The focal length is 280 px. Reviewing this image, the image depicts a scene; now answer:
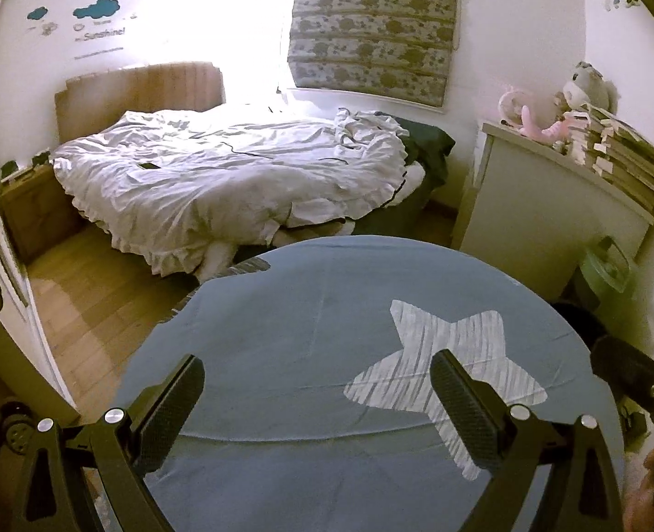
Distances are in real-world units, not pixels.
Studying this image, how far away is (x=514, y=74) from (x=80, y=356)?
2.606 m

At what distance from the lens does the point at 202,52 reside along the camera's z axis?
1914 mm

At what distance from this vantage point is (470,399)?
75 mm

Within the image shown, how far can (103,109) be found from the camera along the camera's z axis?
52.71 inches

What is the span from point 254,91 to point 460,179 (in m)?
1.870

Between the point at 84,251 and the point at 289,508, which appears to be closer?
the point at 289,508

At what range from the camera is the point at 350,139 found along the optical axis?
139.8 centimetres

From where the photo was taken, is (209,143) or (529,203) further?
(209,143)

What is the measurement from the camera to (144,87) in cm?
155.8

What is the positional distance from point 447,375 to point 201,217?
0.559m

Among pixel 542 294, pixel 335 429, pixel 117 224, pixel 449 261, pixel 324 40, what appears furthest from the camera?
pixel 324 40

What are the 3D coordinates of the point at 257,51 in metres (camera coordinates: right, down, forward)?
(-0.581, -1.881, 1.906)

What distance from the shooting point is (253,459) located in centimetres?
16.4

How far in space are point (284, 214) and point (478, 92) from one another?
165.0 centimetres

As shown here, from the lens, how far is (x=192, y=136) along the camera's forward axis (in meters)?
1.595

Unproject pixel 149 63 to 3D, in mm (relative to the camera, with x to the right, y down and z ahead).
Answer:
(-1434, -1693, 1540)

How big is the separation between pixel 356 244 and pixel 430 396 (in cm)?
23.6

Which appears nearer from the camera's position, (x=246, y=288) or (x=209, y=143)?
(x=246, y=288)

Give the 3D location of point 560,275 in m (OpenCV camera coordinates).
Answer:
(0.682, 0.021, 0.618)

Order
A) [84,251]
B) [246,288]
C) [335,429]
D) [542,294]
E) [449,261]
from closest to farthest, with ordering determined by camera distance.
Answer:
[335,429], [246,288], [449,261], [542,294], [84,251]

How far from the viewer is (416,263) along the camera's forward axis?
38.5cm

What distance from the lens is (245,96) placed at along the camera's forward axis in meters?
2.205

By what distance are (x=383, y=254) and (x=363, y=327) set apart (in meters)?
0.137
